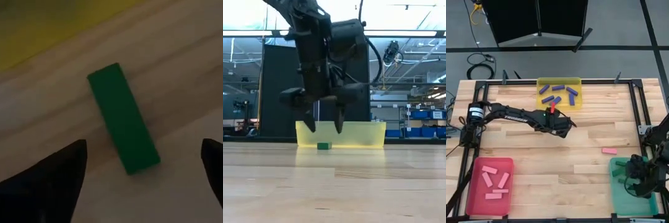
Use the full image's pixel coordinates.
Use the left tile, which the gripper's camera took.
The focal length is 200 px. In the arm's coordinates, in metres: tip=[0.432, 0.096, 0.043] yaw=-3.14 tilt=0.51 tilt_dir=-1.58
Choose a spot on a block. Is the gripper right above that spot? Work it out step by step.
Block: at (123, 118)
Going straight down, the gripper lands at: (141, 147)
Gap right in the picture ≈ -0.012 m
Gap up in the picture ≈ 0.021 m
Picture right, in the arm's axes = (cos(yaw), sin(yaw)) = (cos(-3.14), sin(-3.14)) = (-1.000, -0.002)
Picture up, in the arm's axes = (-sin(yaw), cos(yaw)) = (0.002, -1.000)
Move = gap right · picture right + gap up · picture up = -0.012 · (-1.000, -0.002) + 0.021 · (0.002, -1.000) = (0.012, -0.021) m
New position = tip + move = (0.432, 0.096) + (0.012, -0.021) = (0.444, 0.075) m
Distance to move = √(0.012² + (-0.021)²) = 0.024 m
Lined up (within 0.02 m)? 0.024 ≥ 0.02, so no
